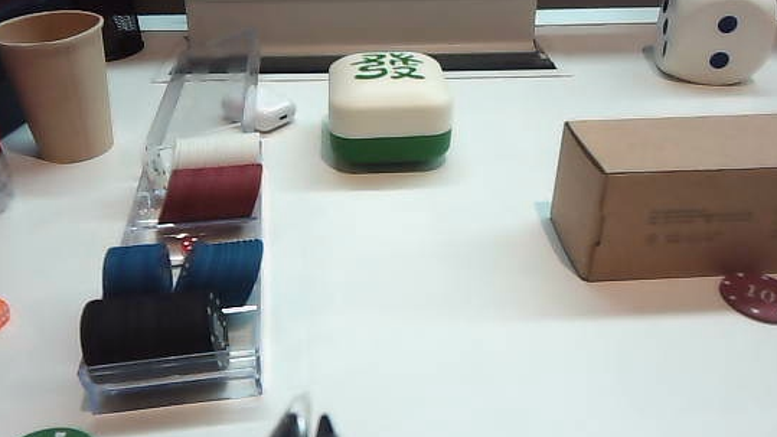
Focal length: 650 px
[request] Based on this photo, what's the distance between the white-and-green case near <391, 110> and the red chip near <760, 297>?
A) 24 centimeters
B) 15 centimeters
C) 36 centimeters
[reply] A)
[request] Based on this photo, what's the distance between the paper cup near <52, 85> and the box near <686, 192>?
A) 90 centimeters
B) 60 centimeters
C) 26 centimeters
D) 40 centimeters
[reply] D)
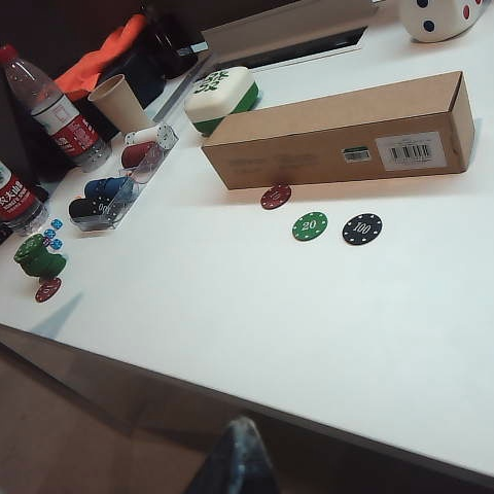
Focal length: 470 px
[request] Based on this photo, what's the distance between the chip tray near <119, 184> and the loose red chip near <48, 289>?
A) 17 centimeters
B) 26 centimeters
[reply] A)
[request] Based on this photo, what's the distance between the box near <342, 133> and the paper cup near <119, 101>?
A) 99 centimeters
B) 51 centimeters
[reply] B)
